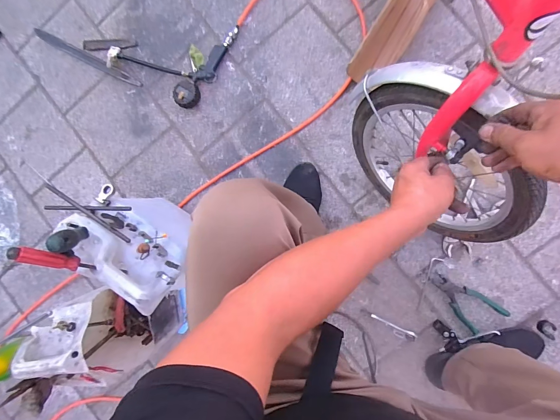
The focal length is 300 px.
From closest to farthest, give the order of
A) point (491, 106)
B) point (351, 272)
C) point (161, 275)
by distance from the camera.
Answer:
point (351, 272) < point (491, 106) < point (161, 275)

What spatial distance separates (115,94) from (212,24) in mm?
348

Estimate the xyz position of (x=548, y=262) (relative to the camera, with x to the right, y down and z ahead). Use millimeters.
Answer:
(667, 131, 756)

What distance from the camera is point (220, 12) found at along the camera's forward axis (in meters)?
0.846

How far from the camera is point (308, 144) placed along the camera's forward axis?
0.833 metres

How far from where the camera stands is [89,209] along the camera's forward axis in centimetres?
58.5

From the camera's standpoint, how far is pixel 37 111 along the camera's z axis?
927 millimetres

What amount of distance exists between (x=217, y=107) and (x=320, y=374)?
724 millimetres

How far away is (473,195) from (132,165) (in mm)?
938

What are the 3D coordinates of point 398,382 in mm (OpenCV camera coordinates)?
(325, 472, 833)

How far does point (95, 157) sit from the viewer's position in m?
0.910

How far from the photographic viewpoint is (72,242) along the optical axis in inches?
19.04

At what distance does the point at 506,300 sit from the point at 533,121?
0.616 meters

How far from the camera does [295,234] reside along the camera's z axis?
404mm

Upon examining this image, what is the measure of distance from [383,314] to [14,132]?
1.235 metres

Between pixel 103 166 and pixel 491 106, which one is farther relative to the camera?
pixel 103 166

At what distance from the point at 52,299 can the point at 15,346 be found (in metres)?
0.336

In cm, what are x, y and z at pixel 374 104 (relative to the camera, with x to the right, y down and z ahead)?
(17.7, -19.8, 57.1)

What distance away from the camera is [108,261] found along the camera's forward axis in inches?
21.45

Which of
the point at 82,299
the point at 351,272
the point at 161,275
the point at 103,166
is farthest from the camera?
the point at 103,166

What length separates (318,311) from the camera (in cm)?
30.5

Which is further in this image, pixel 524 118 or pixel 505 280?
pixel 505 280

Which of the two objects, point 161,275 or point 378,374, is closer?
point 161,275
